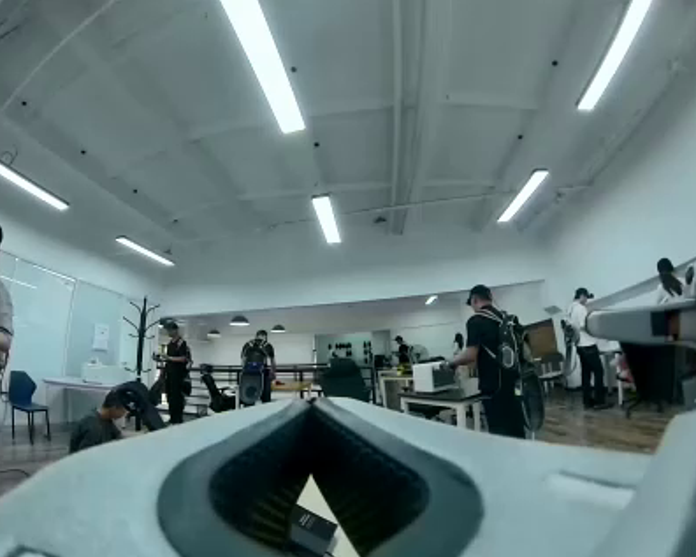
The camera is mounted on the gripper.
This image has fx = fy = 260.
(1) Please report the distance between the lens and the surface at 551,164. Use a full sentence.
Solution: The surface at 551,164 has a depth from the camera of 3.47 metres.
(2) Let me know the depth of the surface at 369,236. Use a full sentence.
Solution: In this image, the depth of the surface at 369,236 is roughly 5.14 metres.
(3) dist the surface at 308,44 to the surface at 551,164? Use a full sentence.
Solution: The estimated distance from the surface at 551,164 to the surface at 308,44 is 3.83 metres.
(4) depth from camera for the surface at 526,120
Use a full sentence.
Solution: The distance from the camera to the surface at 526,120 is 2.75 metres.
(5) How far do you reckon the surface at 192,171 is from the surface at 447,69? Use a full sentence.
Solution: Measured in 3D, the distance from the surface at 192,171 to the surface at 447,69 is 3.41 metres.
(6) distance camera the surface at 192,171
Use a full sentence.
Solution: The estimated depth of the surface at 192,171 from the camera is 3.21 metres.
